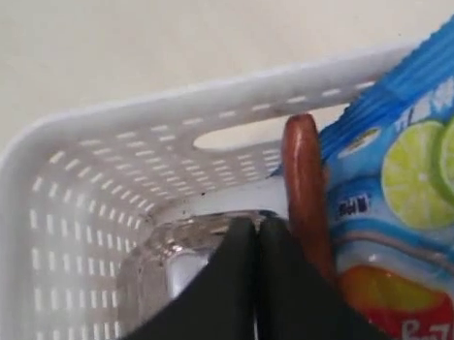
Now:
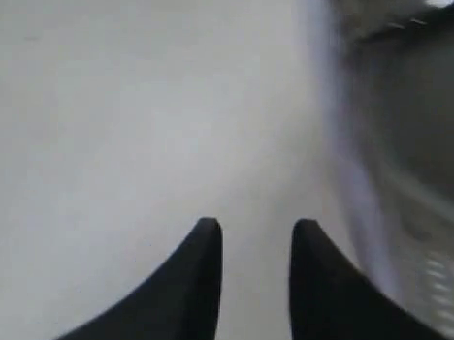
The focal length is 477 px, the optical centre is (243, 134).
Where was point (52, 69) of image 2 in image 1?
out of view
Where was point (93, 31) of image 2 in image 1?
out of view
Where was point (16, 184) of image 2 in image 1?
out of view
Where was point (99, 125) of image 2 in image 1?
out of view
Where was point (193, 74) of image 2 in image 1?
out of view
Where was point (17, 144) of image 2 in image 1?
out of view
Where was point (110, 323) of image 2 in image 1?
on the gripper
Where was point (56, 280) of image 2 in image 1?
out of view
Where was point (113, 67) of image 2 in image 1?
out of view
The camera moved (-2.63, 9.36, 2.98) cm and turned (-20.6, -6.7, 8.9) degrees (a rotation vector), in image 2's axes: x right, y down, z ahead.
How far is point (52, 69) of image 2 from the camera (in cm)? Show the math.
Same point in image 1: out of view, so can't triangulate
Estimated depth ≈ 20.3 cm
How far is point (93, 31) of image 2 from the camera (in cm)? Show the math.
Same point in image 1: out of view, so can't triangulate
Estimated depth ≈ 19.8 cm
